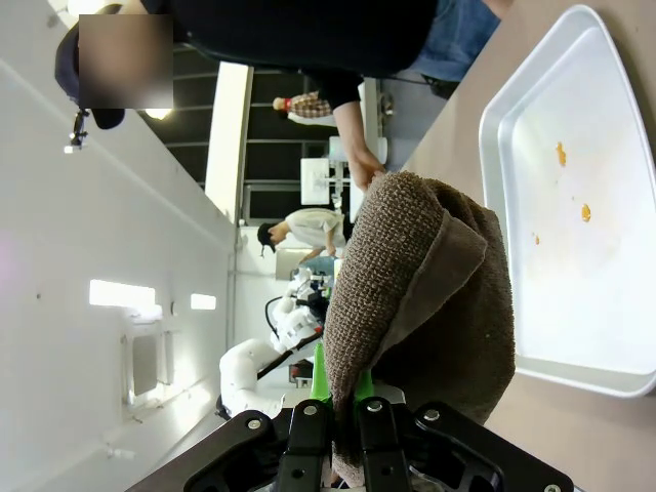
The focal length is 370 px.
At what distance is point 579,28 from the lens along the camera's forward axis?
0.865 ft

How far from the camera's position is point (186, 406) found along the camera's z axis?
3.57m

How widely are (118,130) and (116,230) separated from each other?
0.77m

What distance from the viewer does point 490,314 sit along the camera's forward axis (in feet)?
0.45

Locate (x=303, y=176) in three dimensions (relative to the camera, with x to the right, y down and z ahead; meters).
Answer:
(-0.368, -1.161, 5.623)

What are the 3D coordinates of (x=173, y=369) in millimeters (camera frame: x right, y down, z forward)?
(-1532, 1153, 3396)

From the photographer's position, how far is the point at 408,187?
0.356 feet

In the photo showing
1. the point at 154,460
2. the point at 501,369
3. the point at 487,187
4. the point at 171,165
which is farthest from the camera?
the point at 171,165

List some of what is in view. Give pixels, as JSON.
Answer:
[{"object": "brown towel", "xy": [431, 288]}]

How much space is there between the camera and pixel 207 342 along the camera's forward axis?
449.6 cm

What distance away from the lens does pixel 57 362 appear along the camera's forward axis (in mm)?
1718

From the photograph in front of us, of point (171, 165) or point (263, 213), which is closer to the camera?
point (171, 165)

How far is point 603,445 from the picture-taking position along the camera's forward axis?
0.817 feet

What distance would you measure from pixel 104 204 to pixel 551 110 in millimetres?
2736

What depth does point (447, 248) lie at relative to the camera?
0.11 meters

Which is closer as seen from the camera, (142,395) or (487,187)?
(487,187)

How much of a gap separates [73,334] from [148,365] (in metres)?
1.07

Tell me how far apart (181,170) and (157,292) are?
1441 mm
